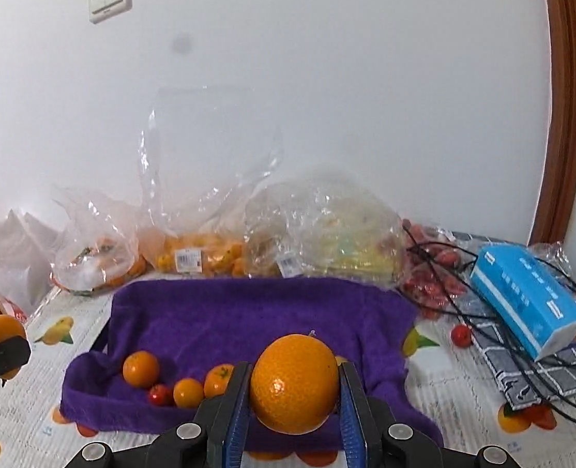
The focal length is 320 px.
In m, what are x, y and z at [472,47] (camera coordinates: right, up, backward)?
(0.297, 0.328, -0.400)

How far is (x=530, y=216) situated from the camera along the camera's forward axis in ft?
1.660

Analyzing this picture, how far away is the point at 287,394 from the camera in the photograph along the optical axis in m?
0.090

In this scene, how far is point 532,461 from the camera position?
168 mm

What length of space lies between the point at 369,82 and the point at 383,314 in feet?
1.162

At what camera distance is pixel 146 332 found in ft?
1.217

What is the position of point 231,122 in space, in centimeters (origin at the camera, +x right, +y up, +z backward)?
(-6.9, 14.0, -37.7)

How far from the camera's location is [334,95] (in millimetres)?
474

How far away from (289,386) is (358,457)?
0.033 m

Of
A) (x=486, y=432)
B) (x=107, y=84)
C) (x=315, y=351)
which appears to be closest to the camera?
(x=315, y=351)

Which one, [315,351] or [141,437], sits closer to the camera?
[315,351]

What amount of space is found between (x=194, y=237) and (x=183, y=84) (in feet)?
0.873

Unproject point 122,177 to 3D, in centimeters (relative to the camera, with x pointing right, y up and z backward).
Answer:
(-32.2, 12.3, -56.0)

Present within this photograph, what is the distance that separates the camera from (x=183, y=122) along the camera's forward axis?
0.356 m

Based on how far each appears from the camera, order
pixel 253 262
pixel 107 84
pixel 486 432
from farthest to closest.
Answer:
pixel 107 84 → pixel 253 262 → pixel 486 432

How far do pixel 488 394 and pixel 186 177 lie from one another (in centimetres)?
40.0

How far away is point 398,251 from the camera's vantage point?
34.6 centimetres

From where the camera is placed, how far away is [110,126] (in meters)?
0.514

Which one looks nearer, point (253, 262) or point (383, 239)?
point (383, 239)

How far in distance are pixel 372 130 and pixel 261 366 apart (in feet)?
1.541

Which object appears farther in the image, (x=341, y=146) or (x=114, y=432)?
(x=341, y=146)

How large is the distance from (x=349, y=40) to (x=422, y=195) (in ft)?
0.958

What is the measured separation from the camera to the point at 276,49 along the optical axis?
44.8cm
